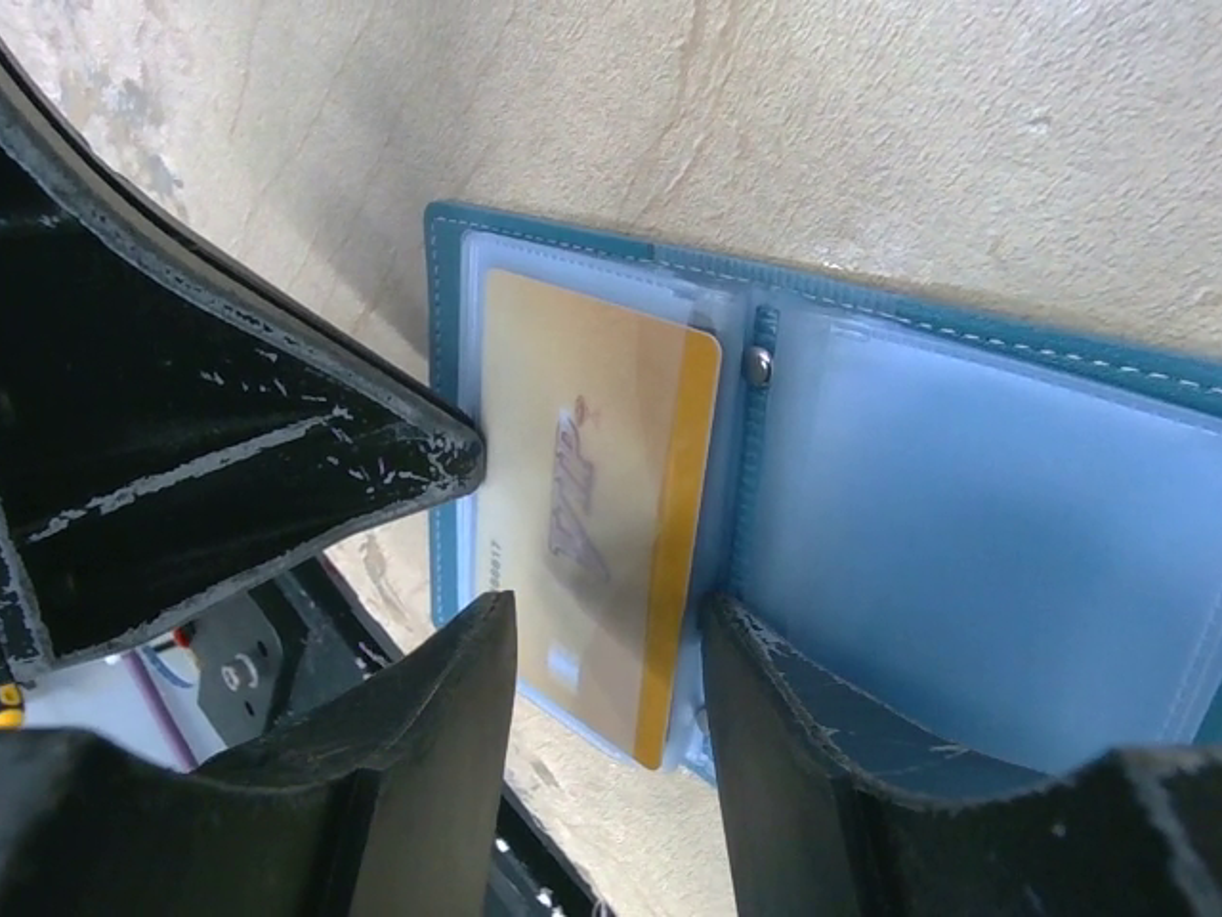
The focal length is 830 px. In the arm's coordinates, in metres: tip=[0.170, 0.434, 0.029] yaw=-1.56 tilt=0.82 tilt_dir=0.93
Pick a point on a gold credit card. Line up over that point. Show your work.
Gold credit card: pixel (585, 497)
Spot straight below the gripper: (635, 599)
Error right in the picture ~ -0.012 m
Error up in the picture ~ 0.017 m
Picture right, in the arm's axes = (cos(yaw), sin(yaw)) = (cos(-1.56), sin(-1.56)) = (0.011, -1.000)
Picture up, in the arm's axes = (-sin(yaw), cos(yaw)) = (1.000, 0.011)
Move = error right * picture right + error up * picture up = -0.012 * (0.011, -1.000) + 0.017 * (1.000, 0.011) = (0.017, 0.012) m
New position = tip + move = (0.170, 0.434) + (0.017, 0.012) = (0.187, 0.446) m
Distance to move = sqrt(0.017**2 + 0.012**2) = 0.021 m
Lined up already (within 0.02 m)? 0.021 >= 0.02, so no
